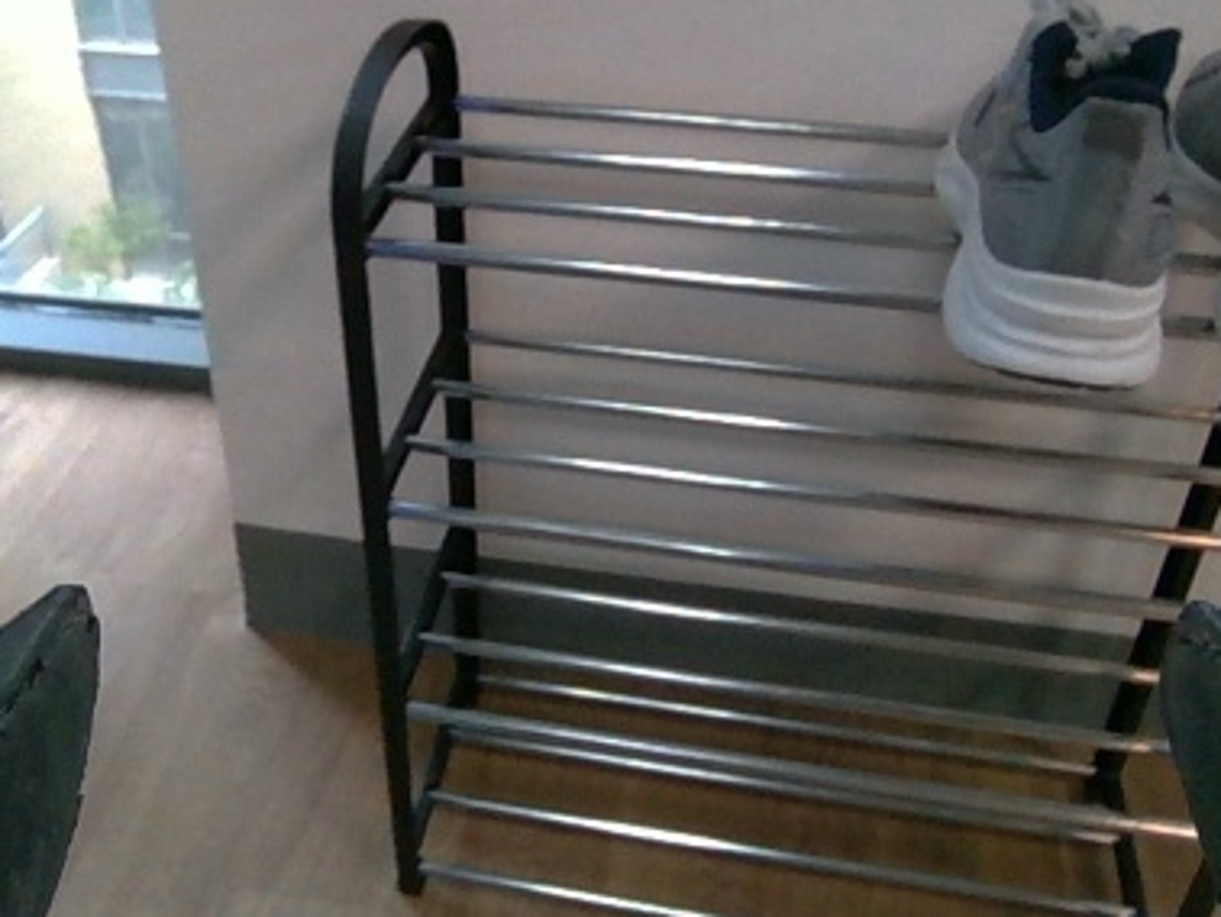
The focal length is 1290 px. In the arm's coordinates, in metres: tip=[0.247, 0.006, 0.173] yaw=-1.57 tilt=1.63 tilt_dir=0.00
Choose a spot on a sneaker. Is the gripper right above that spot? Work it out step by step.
Sneaker: pixel (1054, 169)
Where the gripper would land: below the image
Error right in the image: about 0.188 m
Error up in the image: about 0.386 m
Image right, in the arm's axes = (cos(yaw), sin(yaw)) = (cos(-1.57), sin(-1.57)) = (0.001, -1.000)
Image up, in the arm's axes = (-sin(yaw), cos(yaw)) = (1.000, 0.001)
Move = error right * image right + error up * image up = 0.188 * (0.001, -1.000) + 0.386 * (1.000, 0.001) = (0.386, -0.188) m
Target = tip + move = (0.247, 0.006) + (0.386, -0.188) = (0.633, -0.182) m
Distance to move = sqrt(0.386^2 + (-0.188)^2) = 0.429 m
Lined up (within 0.02 m)? 0.429 >= 0.02, so no
